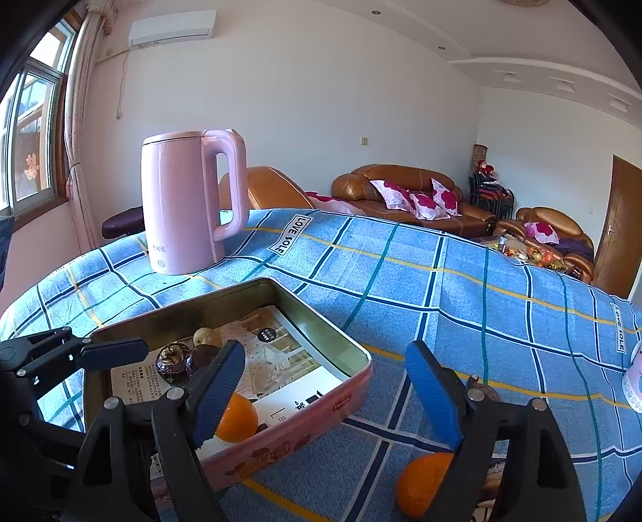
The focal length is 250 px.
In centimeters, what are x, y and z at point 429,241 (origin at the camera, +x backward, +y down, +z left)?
(-35.1, -5.4, -16.1)

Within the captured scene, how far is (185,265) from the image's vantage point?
1.090ft

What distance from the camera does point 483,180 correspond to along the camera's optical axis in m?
2.974

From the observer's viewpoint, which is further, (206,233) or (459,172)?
(459,172)

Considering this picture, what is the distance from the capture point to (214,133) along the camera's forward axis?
27.6cm

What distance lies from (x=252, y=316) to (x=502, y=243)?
1.755 meters

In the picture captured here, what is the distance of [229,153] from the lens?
29.1 centimetres

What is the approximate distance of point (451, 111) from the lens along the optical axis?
2761 millimetres

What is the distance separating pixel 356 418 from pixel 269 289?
6.05 inches

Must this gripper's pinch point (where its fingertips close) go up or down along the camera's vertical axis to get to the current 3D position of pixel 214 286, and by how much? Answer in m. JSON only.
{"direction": "up", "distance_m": 0.024}

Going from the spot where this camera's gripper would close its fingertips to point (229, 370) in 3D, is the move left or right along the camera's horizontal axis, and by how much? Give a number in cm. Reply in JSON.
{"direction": "left", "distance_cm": 3.9}

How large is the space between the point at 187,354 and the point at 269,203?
0.986 m

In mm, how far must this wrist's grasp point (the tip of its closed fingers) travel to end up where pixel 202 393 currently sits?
73

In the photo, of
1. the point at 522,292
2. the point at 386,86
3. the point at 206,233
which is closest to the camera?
the point at 522,292

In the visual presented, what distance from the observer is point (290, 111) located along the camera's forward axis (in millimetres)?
1937

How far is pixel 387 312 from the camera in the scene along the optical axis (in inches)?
10.66

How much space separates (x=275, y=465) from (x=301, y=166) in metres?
2.457

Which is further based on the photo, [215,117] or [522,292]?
[215,117]

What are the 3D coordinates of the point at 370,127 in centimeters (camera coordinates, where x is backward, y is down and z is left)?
(-238.1, -168.7, -53.0)

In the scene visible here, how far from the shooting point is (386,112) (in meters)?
2.373

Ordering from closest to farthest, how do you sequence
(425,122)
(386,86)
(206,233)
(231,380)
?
(231,380), (206,233), (386,86), (425,122)

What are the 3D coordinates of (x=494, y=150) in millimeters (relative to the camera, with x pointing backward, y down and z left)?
(-3022, -2136, -2887)

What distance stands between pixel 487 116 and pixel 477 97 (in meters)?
0.412

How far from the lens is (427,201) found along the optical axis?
233.4 cm

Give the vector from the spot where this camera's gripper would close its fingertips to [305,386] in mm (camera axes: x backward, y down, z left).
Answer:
(-54, 51, 15)

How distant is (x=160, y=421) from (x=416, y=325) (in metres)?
0.245

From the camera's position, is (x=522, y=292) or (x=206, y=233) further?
(x=206, y=233)
